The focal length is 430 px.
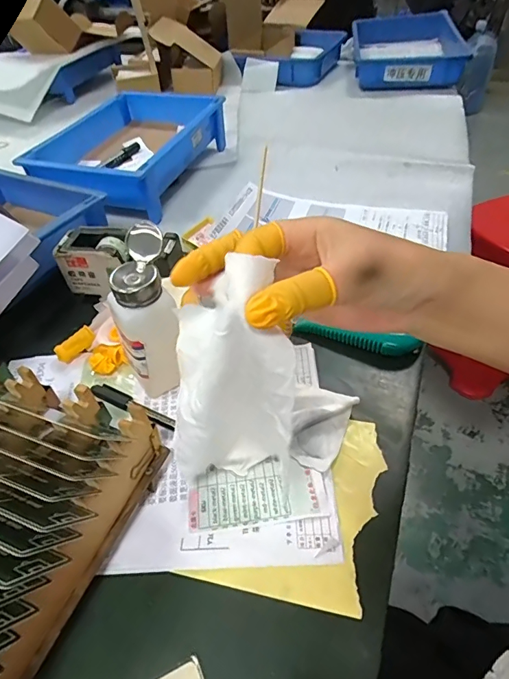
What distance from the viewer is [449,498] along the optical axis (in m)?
1.075

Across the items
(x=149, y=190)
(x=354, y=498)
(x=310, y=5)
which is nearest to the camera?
(x=354, y=498)

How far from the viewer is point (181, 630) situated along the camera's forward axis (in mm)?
286

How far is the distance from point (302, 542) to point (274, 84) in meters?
0.991

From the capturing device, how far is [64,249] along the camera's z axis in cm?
47.2

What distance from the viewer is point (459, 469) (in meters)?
1.125

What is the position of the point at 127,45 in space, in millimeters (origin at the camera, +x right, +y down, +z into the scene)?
(-331, -764, 1124)

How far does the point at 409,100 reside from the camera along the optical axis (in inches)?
34.57

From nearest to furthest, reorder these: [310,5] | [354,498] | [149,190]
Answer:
1. [354,498]
2. [149,190]
3. [310,5]

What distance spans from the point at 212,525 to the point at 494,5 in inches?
108.70

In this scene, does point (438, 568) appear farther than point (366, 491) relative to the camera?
Yes

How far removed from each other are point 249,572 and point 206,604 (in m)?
0.035

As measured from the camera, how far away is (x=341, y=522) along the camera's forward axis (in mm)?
329

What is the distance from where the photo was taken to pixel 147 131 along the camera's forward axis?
0.795 metres

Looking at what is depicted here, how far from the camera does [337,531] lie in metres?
0.324

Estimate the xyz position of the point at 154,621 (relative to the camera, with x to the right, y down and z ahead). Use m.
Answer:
(-0.067, 0.189, 0.291)

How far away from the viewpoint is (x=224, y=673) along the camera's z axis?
27.0 cm

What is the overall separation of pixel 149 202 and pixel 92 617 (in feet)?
1.606

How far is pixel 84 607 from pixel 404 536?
90.3 cm

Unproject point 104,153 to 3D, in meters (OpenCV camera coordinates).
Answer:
(-0.278, -0.346, 0.803)

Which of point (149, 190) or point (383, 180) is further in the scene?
point (383, 180)

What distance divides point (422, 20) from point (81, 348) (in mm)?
1100

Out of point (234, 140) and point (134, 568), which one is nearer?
point (134, 568)
